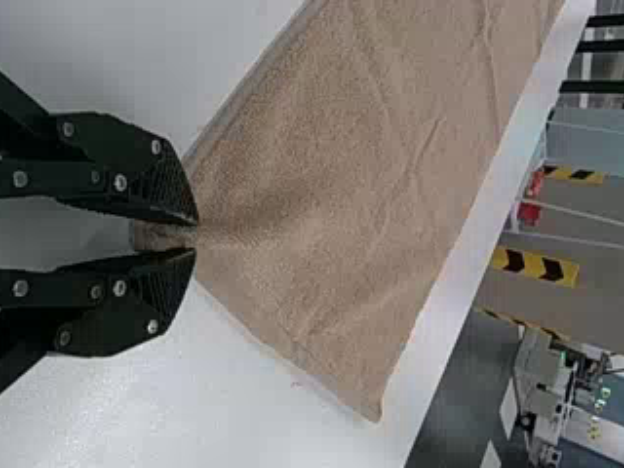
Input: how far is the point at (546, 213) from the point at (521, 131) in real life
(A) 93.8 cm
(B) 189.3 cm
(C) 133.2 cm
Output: (B) 189.3 cm
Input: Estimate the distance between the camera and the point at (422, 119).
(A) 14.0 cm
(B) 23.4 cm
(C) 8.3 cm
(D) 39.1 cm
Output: (D) 39.1 cm
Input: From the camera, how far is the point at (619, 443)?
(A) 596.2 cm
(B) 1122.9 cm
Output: (B) 1122.9 cm
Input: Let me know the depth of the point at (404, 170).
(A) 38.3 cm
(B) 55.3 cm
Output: (A) 38.3 cm
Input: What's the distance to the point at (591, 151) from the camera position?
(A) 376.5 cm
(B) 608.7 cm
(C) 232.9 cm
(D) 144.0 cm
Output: (C) 232.9 cm
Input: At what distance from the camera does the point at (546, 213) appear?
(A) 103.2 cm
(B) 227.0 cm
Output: (B) 227.0 cm
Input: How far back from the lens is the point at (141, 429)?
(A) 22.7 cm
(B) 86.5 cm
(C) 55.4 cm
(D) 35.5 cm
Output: (A) 22.7 cm
